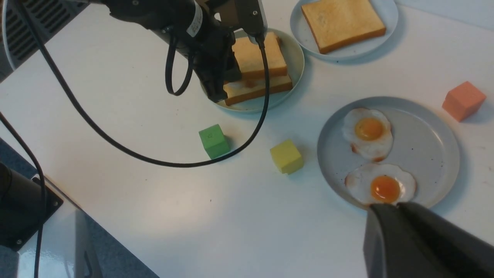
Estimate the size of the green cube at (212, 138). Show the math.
True size: about 4.9 cm
Opposite edges: (208, 128), (220, 155)
Size in the image = sqrt((220 - 208)^2 + (155 - 128)^2) = 30 px
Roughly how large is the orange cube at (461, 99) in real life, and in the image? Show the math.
True size: about 5.0 cm
Opposite edges: (450, 90), (475, 111)
Size in the image = sqrt((475 - 450)^2 + (111 - 90)^2) = 33 px
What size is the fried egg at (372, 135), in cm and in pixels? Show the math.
True size: about 7.4 cm
Opposite edges: (342, 130), (392, 139)
Size in the image = sqrt((392 - 342)^2 + (139 - 130)^2) = 51 px
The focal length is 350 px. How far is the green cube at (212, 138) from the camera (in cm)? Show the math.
Distance from the camera = focal length * true size / size in the image = 350 * 4.9 / 30 = 57.2 cm
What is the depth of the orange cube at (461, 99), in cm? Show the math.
Distance from the camera = focal length * true size / size in the image = 350 * 5.0 / 33 = 53.0 cm
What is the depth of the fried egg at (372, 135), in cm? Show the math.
Distance from the camera = focal length * true size / size in the image = 350 * 7.4 / 51 = 50.8 cm
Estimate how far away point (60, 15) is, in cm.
144.8
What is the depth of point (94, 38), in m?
0.755
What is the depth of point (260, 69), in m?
0.586
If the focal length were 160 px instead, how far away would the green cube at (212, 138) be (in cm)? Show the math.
Distance from the camera = focal length * true size / size in the image = 160 * 4.9 / 30 = 26.1 cm
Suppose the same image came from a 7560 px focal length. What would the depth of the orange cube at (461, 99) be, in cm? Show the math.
Distance from the camera = focal length * true size / size in the image = 7560 * 5.0 / 33 = 1145.5 cm
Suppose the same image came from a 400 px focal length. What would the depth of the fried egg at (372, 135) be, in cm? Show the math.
Distance from the camera = focal length * true size / size in the image = 400 * 7.4 / 51 = 58.0 cm
